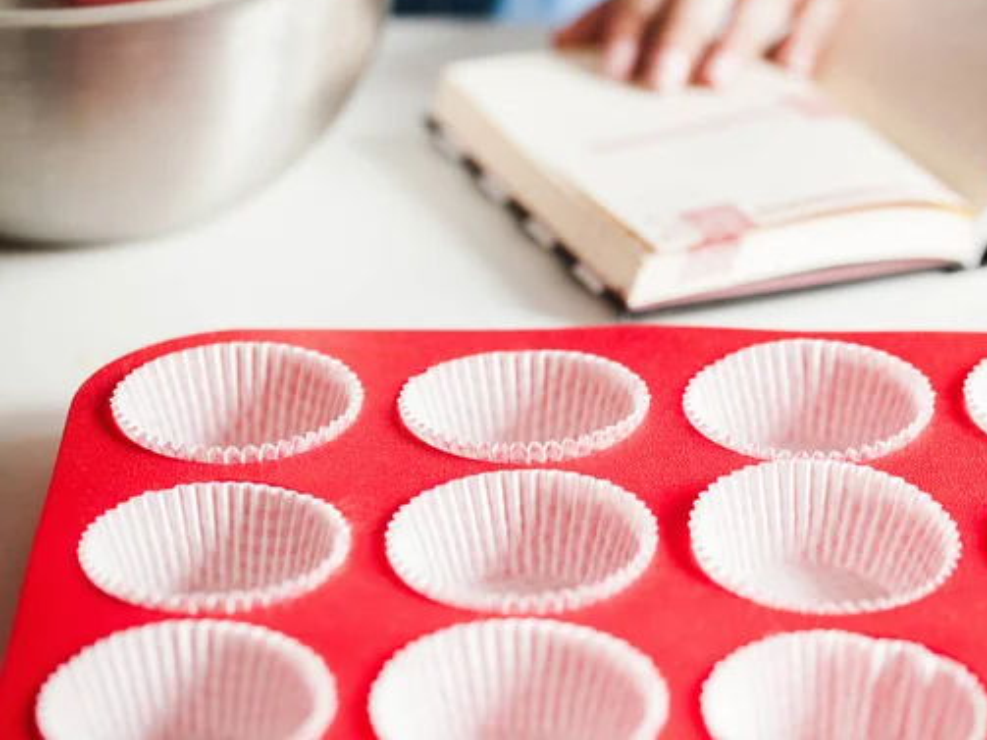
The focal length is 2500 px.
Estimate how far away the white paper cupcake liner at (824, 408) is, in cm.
73.8
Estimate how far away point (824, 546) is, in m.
0.68
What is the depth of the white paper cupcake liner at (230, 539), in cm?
66.1
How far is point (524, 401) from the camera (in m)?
0.73
